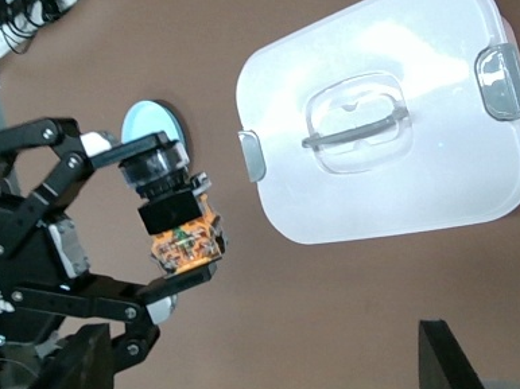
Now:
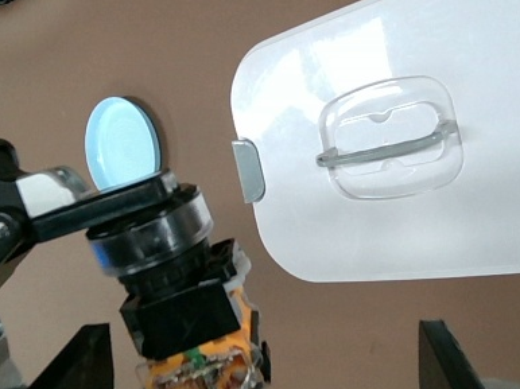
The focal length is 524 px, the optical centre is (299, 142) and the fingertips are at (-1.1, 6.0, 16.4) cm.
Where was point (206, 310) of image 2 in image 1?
[184, 205]
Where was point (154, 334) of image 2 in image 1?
[156, 220]
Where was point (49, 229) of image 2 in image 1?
[98, 162]
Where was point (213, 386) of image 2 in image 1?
[189, 249]
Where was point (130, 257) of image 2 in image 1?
[141, 175]
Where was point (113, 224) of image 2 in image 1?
[132, 158]
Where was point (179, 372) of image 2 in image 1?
[170, 241]
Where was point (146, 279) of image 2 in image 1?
[150, 188]
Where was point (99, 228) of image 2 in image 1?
[124, 161]
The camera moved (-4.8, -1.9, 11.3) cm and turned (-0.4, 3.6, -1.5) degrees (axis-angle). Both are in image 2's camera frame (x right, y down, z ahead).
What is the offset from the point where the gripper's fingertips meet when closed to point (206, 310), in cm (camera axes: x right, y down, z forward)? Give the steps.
In image 1: (184, 205)
Lens distortion: small
Without the rotation = (184, 205) rotated by (0.4, -3.6, 1.5) degrees = (147, 199)
Disparity in y = 199 − 310 = -111 px
Pixels from centre = 199 − 142 = 57 px
Depth = (focal length × move down − pixels from centre × move ahead) / disparity = (524 × (-1.9) − 57 × 11.3) / (-111) = (-995.6 − 644.1) / (-111) = -1639.7 / (-111) = 14.8 cm
Right of the camera = (x − centre x) × depth / focal length = (206 − 299) × 14.8 / 524 = -2.6 cm
Down from the camera = (y − centre y) × depth / focal length = (310 − 142) × 14.8 / 524 = 4.7 cm
From the fingertips = (right, down, depth) − fingertips = (-2.6, 4.7, 14.8) − (-1.1, 6.0, 16.4) = (-1.5, -1.3, -1.6) cm
Is that point where the fingertips would close? maybe
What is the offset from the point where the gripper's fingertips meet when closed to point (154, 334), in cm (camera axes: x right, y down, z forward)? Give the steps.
In image 1: (156, 220)
Lens distortion: small
Without the rotation = (156, 220) rotated by (0.4, -3.6, 1.5) degrees = (118, 213)
Disparity in y = 213 − 334 = -121 px
Pixels from centre = 213 − 142 = 71 px
Depth = (focal length × move down − pixels from centre × move ahead) / disparity = (524 × (-1.9) − 71 × 11.3) / (-121) = (-995.6 − 802.3) / (-121) = -1797.9 / (-121) = 14.9 cm
Right of the camera = (x − centre x) × depth / focal length = (154 − 299) × 14.9 / 524 = -4.1 cm
Down from the camera = (y − centre y) × depth / focal length = (334 − 142) × 14.9 / 524 = 5.5 cm
From the fingertips = (right, down, depth) − fingertips = (-4.1, 5.5, 14.9) − (-1.1, 6.0, 16.4) = (-3.0, -0.5, -1.5) cm
Is that point where the fingertips would close? maybe
